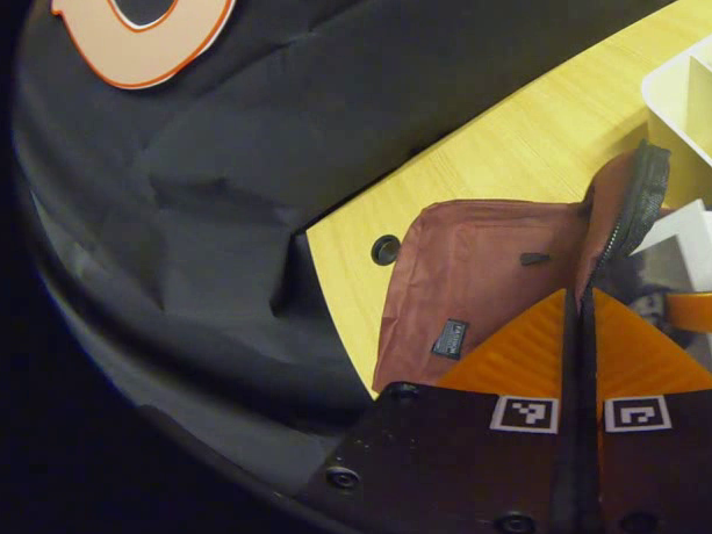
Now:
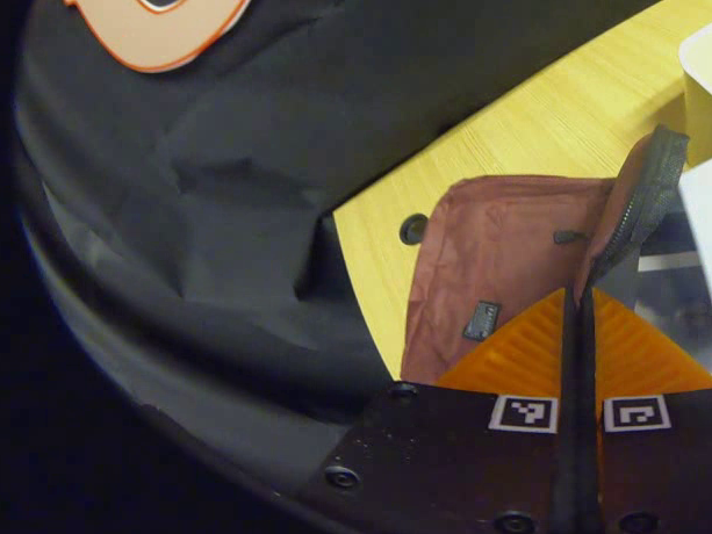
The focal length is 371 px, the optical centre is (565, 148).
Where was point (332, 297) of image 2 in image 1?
[307, 314]
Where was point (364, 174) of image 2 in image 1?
[336, 195]
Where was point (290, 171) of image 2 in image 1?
[265, 190]
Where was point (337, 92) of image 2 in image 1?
[310, 115]
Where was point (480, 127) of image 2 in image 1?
[450, 150]
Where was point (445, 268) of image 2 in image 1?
[417, 287]
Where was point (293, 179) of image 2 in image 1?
[267, 198]
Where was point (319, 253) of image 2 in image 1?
[294, 271]
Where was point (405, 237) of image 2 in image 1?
[377, 257]
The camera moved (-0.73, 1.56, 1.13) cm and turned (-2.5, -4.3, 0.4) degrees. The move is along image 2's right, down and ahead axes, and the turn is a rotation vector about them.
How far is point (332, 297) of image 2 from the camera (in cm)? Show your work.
Same point in image 1: (307, 314)
Lens distortion: too large to triangulate
Depth by eye ≈ 47.2 cm
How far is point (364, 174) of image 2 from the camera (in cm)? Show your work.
Same point in image 1: (336, 195)
Lens distortion: too large to triangulate
Depth by eye ≈ 49.6 cm
